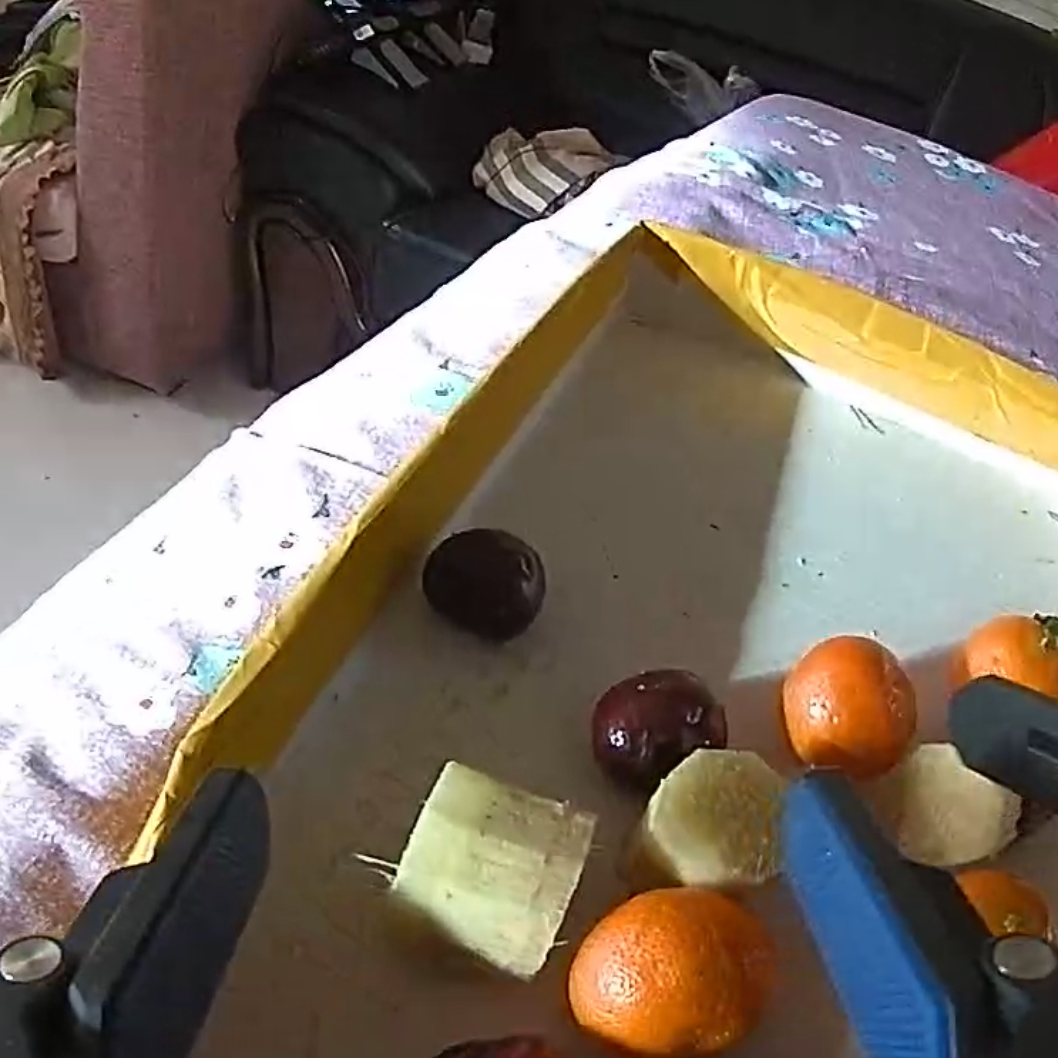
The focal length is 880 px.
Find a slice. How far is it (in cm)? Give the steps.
Pixel: (490, 866)
Edges: (408, 840), (569, 901)
Apparent span = √((569 - 408)² + (901 - 840)²) = 172 px
Real span ≈ 3.0 cm
Depth = focal length × real span / apparent span = 880 × 3.0 / 172 = 15.3 cm
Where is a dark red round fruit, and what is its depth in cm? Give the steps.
Pixel: (657, 718)
Edges: (596, 761), (710, 690)
Apparent span = √((710 - 596)² + (761 - 690)²) = 134 px
Real span ≈ 2.9 cm
Depth = focal length × real span / apparent span = 880 × 2.9 / 134 = 19.0 cm
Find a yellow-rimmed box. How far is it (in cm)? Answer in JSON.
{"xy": [744, 460], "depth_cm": 28.3}
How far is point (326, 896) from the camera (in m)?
0.164
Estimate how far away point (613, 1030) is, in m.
0.132
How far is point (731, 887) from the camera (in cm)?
15.0
